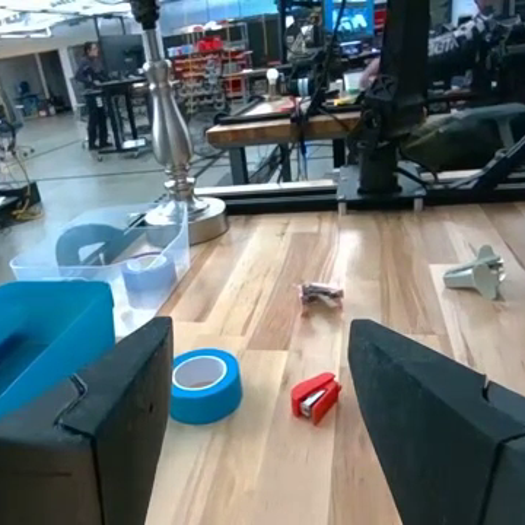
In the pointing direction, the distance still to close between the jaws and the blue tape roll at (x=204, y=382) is 22.2 centimeters.
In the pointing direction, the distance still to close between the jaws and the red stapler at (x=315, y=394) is 20.0 centimeters.
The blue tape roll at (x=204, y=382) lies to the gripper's left.
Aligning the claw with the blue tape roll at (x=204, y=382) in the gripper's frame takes 2.4 centimeters to the left and 15.7 centimeters down.
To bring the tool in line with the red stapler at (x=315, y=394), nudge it right.
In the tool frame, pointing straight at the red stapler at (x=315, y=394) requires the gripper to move down.
